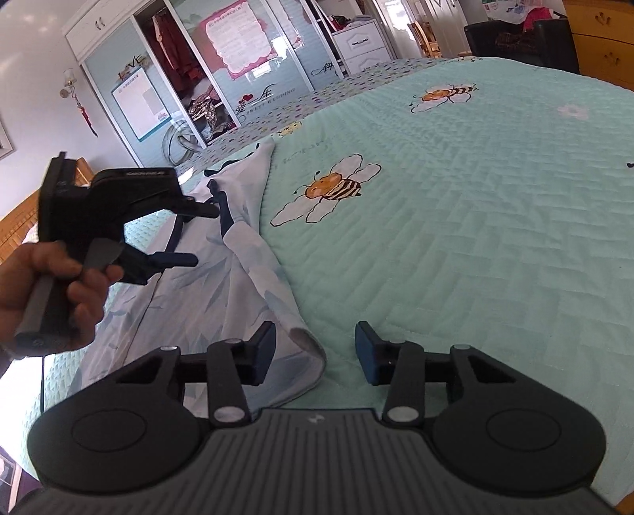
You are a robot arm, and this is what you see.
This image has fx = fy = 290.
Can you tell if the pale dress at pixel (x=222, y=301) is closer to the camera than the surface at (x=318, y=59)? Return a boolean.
True
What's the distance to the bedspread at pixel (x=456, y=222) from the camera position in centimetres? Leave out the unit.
17.6
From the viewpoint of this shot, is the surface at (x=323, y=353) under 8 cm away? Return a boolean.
False
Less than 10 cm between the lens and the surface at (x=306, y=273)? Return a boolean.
False
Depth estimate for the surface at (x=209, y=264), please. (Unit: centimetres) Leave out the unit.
29.0
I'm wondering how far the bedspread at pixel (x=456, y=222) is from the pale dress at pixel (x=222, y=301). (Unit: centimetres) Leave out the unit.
18.7
